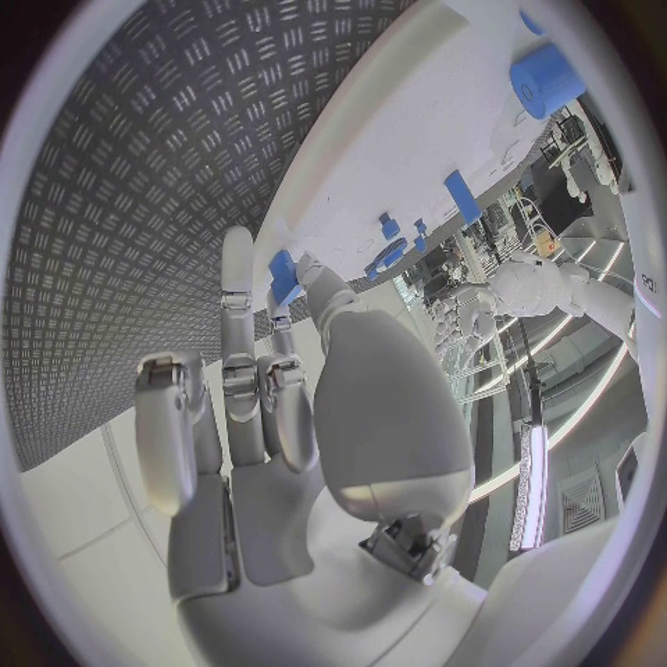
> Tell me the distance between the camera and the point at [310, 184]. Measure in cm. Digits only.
7.5
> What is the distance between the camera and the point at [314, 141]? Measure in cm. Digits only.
6.3
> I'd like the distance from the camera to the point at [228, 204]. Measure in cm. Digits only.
7.3
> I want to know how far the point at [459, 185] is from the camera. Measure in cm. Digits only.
11.3
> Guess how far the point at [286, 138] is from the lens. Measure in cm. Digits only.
6.0
